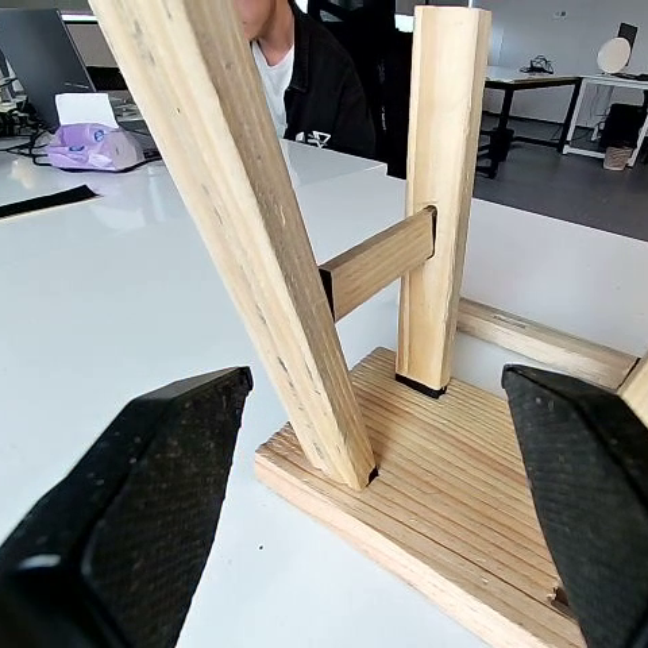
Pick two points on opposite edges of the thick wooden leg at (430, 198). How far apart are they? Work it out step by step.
Actual size ≈ 3.5 cm
Endpoints: (407, 197), (470, 202)
Size in the image = √((470 − 407)² + (202 − 197)²) = 63 px
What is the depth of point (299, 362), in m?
0.163
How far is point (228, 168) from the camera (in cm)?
11.4
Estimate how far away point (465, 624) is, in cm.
18.7
